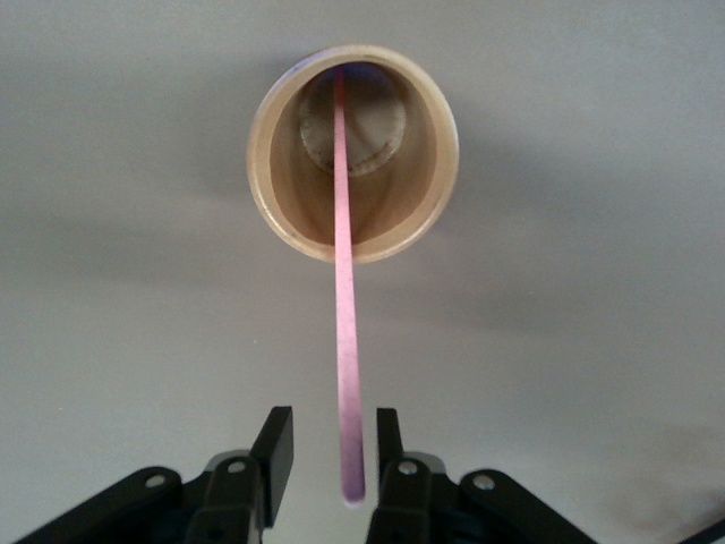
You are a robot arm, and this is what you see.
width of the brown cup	8.0 cm
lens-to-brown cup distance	27.4 cm
